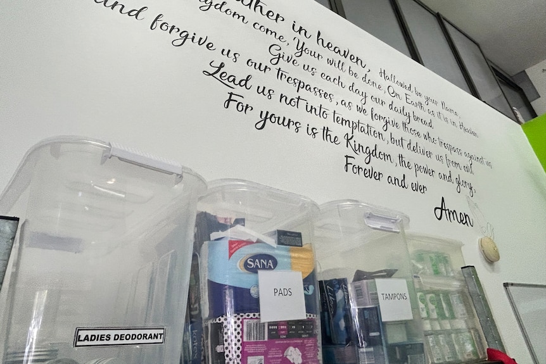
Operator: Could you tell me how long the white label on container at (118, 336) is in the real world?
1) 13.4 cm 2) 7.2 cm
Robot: 1) 13.4 cm
